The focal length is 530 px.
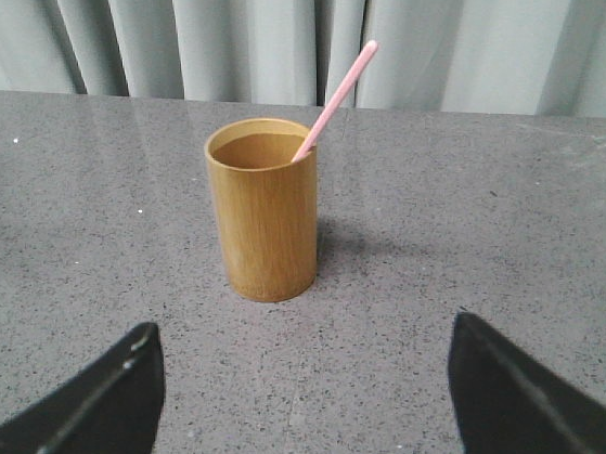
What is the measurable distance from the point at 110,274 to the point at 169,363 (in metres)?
0.120

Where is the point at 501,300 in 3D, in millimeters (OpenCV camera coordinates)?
(161, 60, 437)

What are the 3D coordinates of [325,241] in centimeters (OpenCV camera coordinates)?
(2.1, 1.3, 50.1)

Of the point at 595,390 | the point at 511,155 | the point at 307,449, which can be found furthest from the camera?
the point at 511,155

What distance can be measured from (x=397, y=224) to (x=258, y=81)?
13.45 inches

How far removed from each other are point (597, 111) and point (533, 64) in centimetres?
13.0

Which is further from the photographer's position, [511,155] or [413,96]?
[413,96]

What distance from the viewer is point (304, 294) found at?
1.462ft

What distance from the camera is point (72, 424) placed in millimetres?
76

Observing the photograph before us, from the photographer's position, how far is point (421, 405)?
1.191ft

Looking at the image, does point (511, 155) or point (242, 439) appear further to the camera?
point (511, 155)

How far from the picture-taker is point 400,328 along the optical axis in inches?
16.35

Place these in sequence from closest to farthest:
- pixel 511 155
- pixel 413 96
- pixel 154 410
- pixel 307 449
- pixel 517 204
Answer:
pixel 154 410 < pixel 307 449 < pixel 517 204 < pixel 511 155 < pixel 413 96

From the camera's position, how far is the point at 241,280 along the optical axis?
16.91 inches

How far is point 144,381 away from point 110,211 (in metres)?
0.477

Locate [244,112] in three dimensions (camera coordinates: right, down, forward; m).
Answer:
(-0.079, -0.156, 0.719)

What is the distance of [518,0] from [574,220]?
27.9 centimetres

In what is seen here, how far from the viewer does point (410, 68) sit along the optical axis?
2.290ft

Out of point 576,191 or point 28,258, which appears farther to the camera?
point 576,191

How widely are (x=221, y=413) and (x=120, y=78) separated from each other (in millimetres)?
590

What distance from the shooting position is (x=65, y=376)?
1.267 ft

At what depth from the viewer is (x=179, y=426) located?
1.163ft

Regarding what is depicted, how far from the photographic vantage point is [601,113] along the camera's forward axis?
710 millimetres
